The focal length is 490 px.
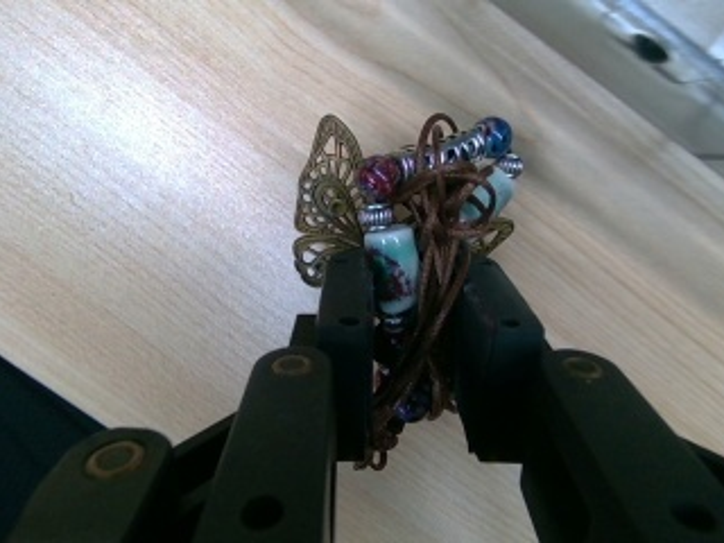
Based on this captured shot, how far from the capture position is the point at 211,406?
14.0 centimetres

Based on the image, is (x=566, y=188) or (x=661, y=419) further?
(x=566, y=188)

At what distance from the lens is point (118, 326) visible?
0.448ft

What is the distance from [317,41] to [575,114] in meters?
0.063

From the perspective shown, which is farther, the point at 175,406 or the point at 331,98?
the point at 175,406

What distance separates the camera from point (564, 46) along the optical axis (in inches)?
4.42

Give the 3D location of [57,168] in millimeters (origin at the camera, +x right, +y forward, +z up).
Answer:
(-79, 128, 27)

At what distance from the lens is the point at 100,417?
14.3 cm

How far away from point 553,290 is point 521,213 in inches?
0.85

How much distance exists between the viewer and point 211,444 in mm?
67

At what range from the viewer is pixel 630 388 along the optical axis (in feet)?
0.218

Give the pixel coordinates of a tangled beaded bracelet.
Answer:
(415,213)

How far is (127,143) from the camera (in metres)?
0.125

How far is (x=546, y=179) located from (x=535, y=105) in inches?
0.70

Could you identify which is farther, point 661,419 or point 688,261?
point 688,261

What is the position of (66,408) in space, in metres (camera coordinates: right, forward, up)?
(-0.095, 0.159, -0.044)

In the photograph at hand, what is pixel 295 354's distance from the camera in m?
0.075

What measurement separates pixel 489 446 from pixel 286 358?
36 mm
